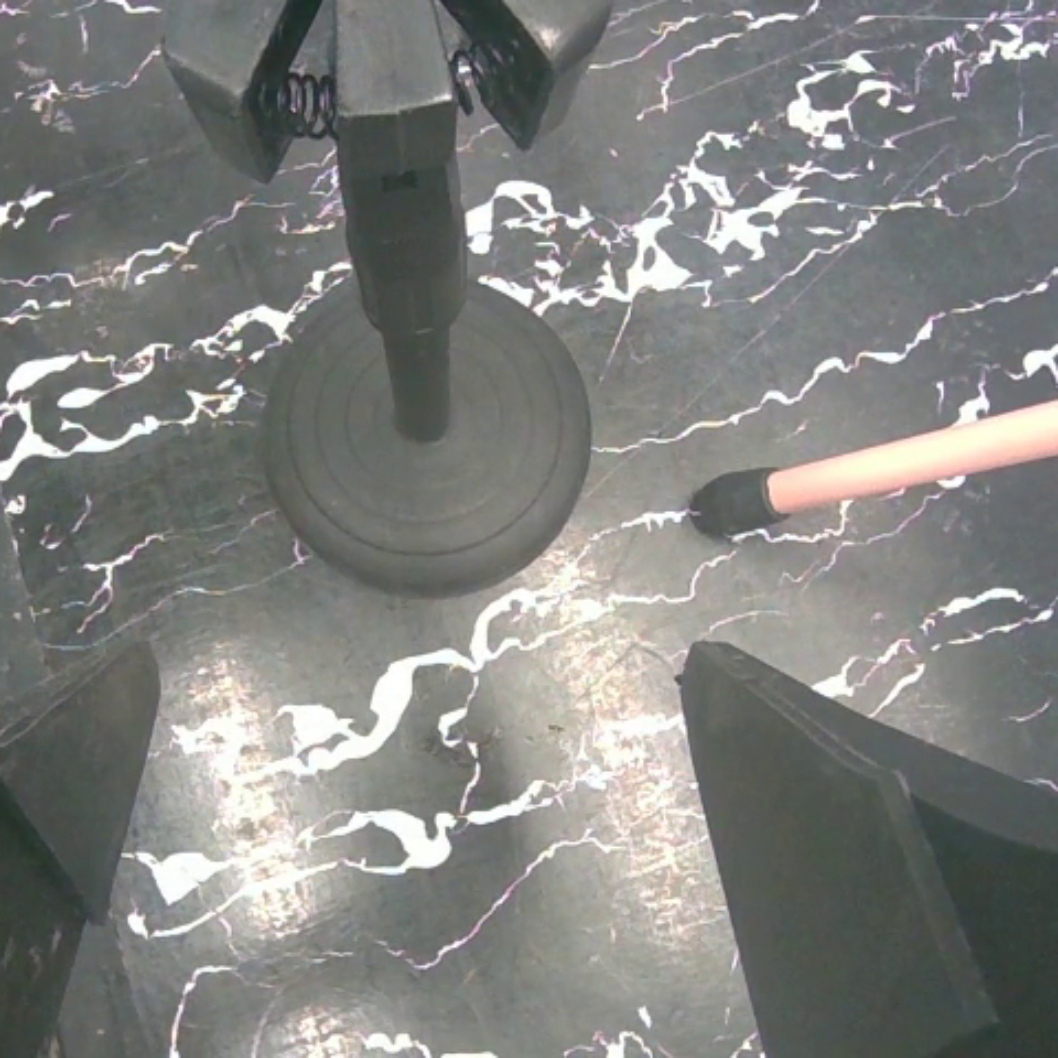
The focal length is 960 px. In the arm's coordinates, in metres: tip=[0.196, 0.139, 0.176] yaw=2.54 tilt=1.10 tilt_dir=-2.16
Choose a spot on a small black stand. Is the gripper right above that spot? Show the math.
Small black stand: pixel (430, 402)
Spot straight below the gripper: (425, 710)
Offset right in the picture: about 0.002 m
Offset up in the picture: about 0.085 m
Picture right, in the arm's axes = (cos(yaw), sin(yaw)) = (cos(2.54), sin(2.54)) = (-0.824, 0.566)
Picture up, in the arm's axes = (-sin(yaw), cos(yaw)) = (-0.566, -0.824)
Move = offset right * picture right + offset up * picture up = 0.002 * (-0.824, 0.566) + 0.085 * (-0.566, -0.824) = (-0.050, -0.069) m
New position = tip + move = (0.196, 0.139) + (-0.050, -0.069) = (0.146, 0.070) m
Length of the move = sqrt((-0.050)^2 + (-0.069)^2) = 0.085 m
Lined up (within 0.02 m)? 0.085 >= 0.02, so no
